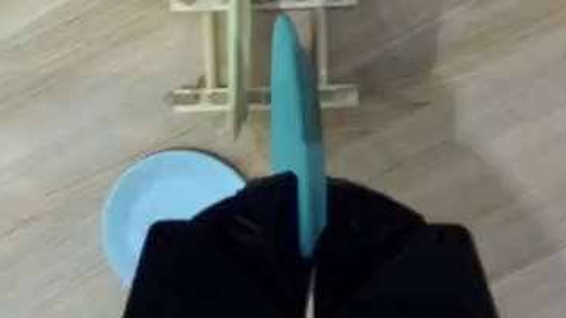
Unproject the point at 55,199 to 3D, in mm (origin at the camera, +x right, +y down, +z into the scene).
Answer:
(-166, 30, 427)

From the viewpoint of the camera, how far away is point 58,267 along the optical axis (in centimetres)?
43.3

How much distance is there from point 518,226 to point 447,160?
0.069 metres

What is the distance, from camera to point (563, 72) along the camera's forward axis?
15.23 inches

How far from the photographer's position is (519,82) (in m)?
0.390

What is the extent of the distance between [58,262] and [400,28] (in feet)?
0.987

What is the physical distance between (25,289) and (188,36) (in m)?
0.225

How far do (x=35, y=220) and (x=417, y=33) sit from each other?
308mm

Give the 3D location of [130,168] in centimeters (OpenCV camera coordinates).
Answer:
(-10.8, 0.7, 41.1)

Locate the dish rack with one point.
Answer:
[257, 47]

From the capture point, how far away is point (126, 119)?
0.416m

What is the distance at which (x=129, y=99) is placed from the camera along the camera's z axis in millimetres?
414

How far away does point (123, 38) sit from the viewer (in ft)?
1.343

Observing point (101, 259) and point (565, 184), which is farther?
point (101, 259)

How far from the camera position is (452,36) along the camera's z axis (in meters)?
0.390

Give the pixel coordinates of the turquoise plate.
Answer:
(295, 110)

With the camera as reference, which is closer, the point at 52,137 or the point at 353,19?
the point at 353,19

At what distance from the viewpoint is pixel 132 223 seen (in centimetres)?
41.9
